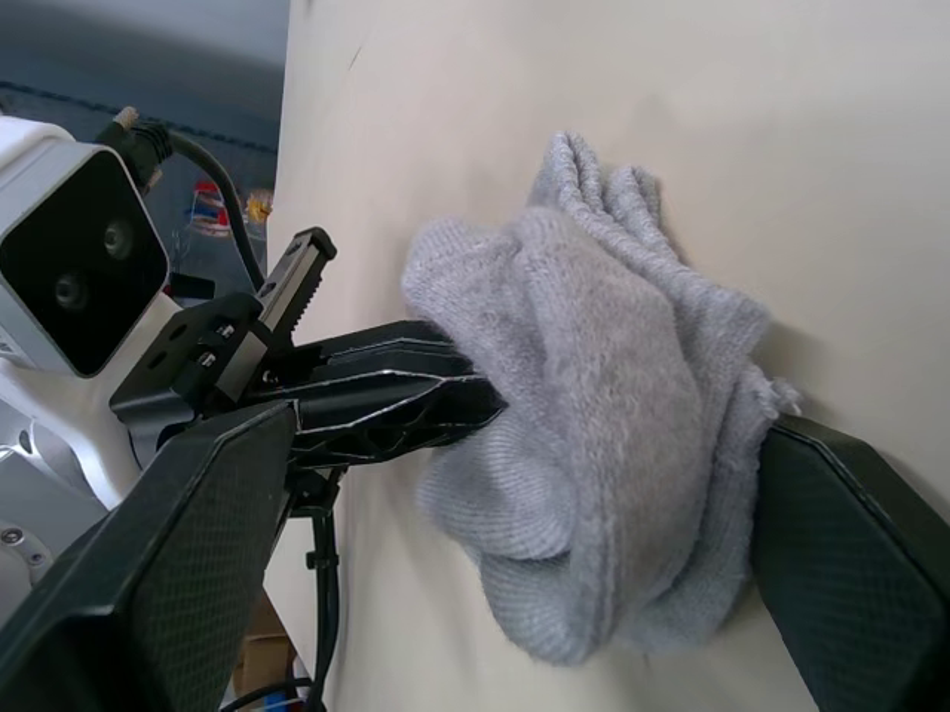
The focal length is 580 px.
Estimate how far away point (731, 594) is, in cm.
8.5
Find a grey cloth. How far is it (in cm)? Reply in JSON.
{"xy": [598, 505], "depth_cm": 7.0}
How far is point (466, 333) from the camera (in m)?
0.093
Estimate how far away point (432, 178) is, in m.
0.217
